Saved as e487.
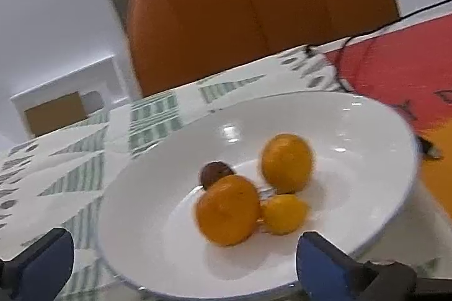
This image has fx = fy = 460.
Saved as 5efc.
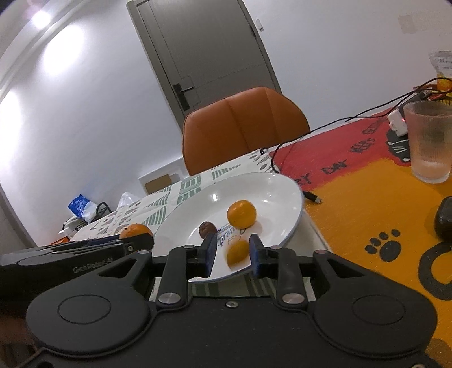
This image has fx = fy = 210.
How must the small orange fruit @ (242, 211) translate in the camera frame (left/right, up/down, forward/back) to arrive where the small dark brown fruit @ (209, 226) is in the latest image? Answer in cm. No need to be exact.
left by 4 centimeters / down by 2 centimeters / forward by 1 centimeter

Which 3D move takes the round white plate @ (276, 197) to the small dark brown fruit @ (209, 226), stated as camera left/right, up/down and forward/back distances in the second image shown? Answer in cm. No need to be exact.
left by 9 centimeters / down by 4 centimeters / back by 0 centimeters

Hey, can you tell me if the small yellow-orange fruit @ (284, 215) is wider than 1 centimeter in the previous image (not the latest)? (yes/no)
yes

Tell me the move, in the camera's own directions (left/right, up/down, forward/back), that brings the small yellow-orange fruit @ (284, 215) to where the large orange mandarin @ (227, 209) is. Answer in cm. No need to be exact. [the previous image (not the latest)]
left by 3 centimeters / up by 0 centimeters / forward by 0 centimeters

